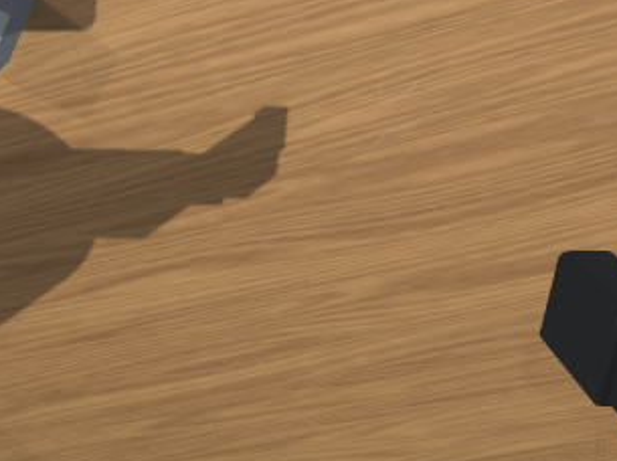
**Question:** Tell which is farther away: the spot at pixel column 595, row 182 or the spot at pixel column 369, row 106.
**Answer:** The spot at pixel column 595, row 182.

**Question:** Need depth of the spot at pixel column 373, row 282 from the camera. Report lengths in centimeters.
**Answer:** 30.7 centimeters.

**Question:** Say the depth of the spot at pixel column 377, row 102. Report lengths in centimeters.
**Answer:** 24.7 centimeters.

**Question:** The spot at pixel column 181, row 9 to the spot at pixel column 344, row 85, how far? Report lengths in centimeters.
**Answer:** 7.9 centimeters.

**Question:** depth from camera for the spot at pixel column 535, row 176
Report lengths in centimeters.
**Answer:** 28.2 centimeters.

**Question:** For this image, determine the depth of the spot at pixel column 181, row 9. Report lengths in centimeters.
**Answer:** 20.8 centimeters.

